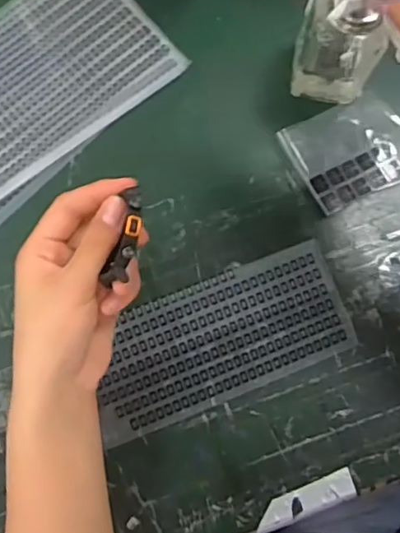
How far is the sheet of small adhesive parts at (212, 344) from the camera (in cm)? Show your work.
Opposite edges: (98, 393), (339, 296)
Physical size ~ 18.8 cm
Size in the image = sqrt((339 - 98)**2 + (393 - 296)**2) = 260 px
Focal length ~ 580 px
Depth = focal length * physical size / size in the image = 580 * 18.8 / 260 = 41.9 cm
